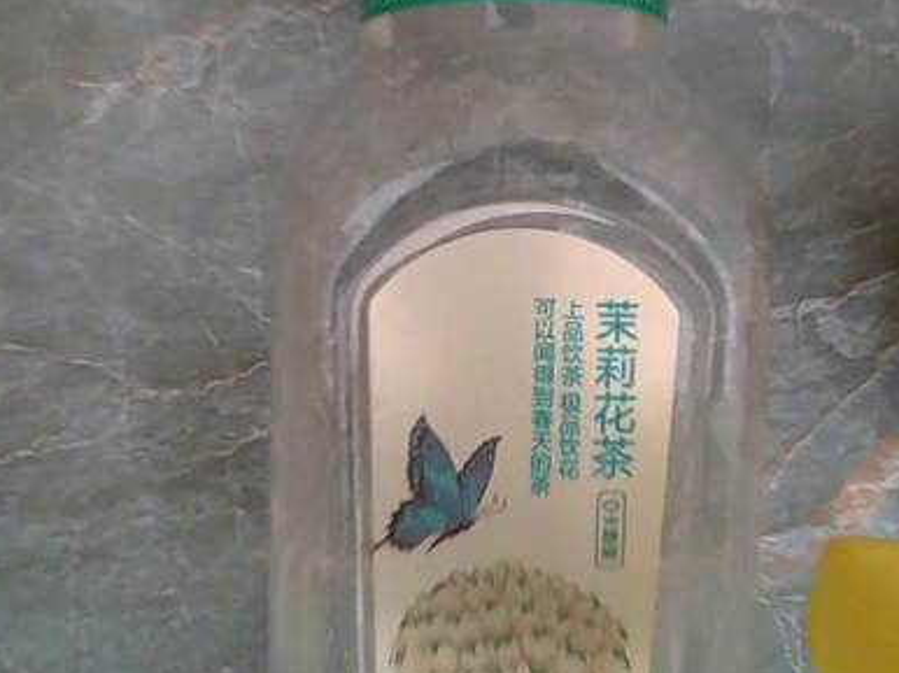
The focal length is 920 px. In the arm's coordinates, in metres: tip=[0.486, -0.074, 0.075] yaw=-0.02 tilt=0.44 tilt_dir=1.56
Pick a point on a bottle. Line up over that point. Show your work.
Bottle: at (525, 250)
Going straight down, the gripper lands at: (382, 571)
Gap right in the picture ~ 0.015 m
Gap up in the picture ~ 0.033 m
Picture right, in the arm's axes = (cos(yaw), sin(yaw)) = (cos(-0.02), sin(-0.02)) = (1.000, -0.020)
Picture up, in the arm's axes = (-sin(yaw), cos(yaw)) = (0.020, 1.000)
Move = gap right * picture right + gap up * picture up = 0.015 * (1.000, -0.020) + 0.033 * (0.020, 1.000) = (0.016, 0.033) m
Goal = tip + move = (0.486, -0.074) + (0.016, 0.033) = (0.502, -0.041) m
Distance to move = sqrt(0.016**2 + 0.033**2) = 0.037 m
Lined up to begin with (within 0.02 m)? 0.037 >= 0.02, so no
